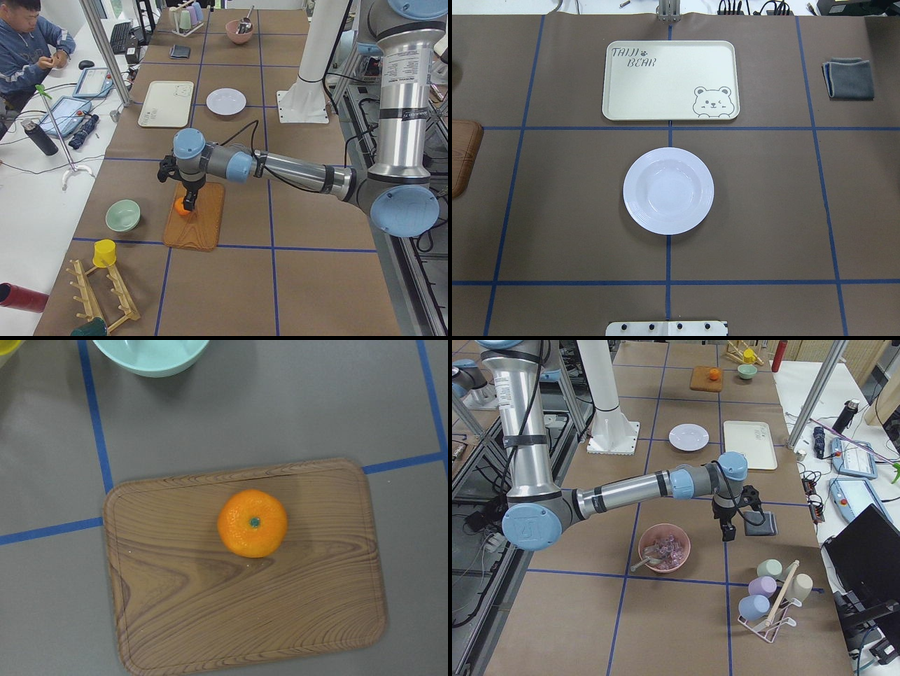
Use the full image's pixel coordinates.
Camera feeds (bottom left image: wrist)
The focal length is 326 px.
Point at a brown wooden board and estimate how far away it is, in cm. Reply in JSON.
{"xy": [210, 621], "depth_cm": 35.5}
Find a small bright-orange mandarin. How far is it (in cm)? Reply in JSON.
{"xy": [252, 522], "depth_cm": 31.1}
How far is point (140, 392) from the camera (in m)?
0.37
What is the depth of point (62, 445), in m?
0.36
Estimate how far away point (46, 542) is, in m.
0.36
